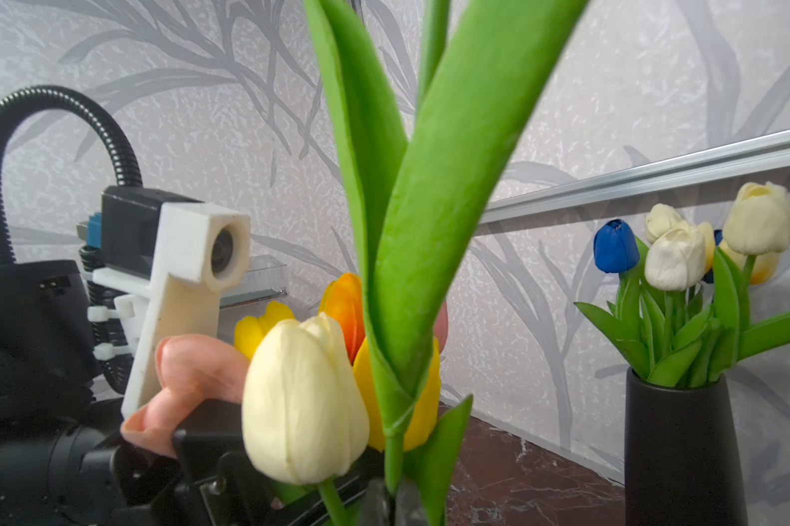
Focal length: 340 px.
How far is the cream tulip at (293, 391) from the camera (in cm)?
9.7
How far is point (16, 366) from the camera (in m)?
0.15
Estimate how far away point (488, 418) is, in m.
0.72
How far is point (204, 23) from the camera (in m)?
0.63
